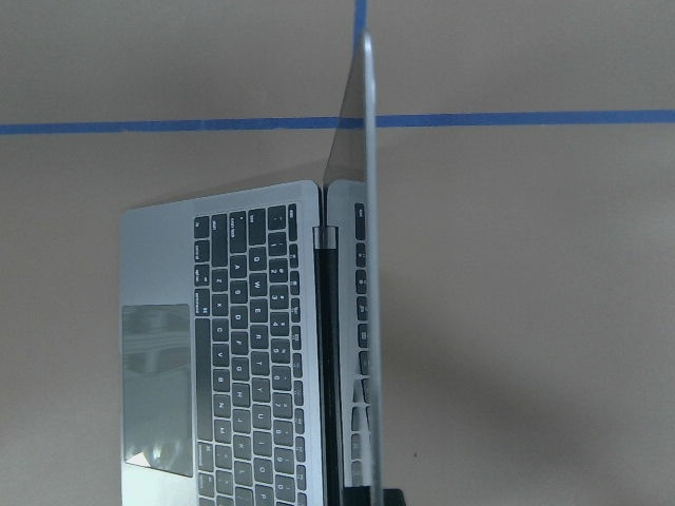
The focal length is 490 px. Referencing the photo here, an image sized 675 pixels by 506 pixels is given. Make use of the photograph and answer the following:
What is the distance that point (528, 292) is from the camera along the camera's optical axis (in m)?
0.377

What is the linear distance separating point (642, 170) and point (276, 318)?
30.2 cm

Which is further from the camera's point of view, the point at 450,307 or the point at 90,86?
the point at 90,86

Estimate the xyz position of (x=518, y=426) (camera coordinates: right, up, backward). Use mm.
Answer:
(138, -131, -373)

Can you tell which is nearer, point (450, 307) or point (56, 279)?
point (450, 307)

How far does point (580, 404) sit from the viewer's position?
366 mm

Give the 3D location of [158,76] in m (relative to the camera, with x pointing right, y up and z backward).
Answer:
(-0.164, 0.164, -0.449)

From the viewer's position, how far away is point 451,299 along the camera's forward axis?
0.386 meters

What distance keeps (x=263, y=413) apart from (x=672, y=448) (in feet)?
1.004

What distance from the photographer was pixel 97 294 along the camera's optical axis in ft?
1.470

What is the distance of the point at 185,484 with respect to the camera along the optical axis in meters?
0.412

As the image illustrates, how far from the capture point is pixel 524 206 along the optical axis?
381 mm

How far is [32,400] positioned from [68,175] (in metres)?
0.213

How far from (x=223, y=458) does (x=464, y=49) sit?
1.277ft

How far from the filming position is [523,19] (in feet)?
1.276

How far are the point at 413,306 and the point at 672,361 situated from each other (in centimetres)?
19.0

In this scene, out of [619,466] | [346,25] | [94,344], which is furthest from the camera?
[94,344]

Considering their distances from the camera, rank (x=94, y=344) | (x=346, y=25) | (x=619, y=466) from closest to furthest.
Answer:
(x=619, y=466), (x=346, y=25), (x=94, y=344)

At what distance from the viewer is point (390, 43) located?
0.409 m

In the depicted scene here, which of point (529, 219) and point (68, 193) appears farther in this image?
point (68, 193)

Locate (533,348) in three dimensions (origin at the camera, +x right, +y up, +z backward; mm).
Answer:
(149, -71, -374)

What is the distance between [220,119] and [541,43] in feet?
0.895

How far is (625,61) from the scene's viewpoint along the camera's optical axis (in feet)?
1.222
